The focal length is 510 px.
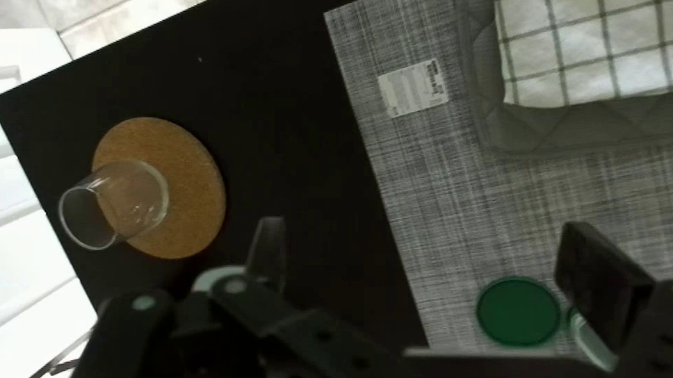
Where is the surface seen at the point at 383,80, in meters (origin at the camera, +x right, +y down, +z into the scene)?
(0.047, -0.109, 0.516)

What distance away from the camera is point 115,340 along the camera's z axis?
94 mm

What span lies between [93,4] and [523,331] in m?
1.43

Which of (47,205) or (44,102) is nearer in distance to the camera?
(44,102)

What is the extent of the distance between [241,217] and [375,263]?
17.0 cm

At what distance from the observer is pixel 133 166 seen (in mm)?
612

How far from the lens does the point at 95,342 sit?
9.3 cm

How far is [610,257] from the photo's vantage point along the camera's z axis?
133mm

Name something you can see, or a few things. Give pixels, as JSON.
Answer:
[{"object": "bowl", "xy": [594, 342]}]

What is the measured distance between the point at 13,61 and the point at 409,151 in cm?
123.5

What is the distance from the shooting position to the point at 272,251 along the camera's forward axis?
13.3 cm

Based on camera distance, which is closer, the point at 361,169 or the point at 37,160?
the point at 361,169

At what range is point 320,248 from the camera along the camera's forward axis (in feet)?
1.98

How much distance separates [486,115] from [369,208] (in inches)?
6.27

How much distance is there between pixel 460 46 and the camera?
18.99 inches

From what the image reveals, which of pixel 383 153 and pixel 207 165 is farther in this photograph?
pixel 207 165

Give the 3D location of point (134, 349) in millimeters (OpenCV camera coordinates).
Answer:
(-36, 29, 91)

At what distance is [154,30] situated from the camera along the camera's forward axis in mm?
564
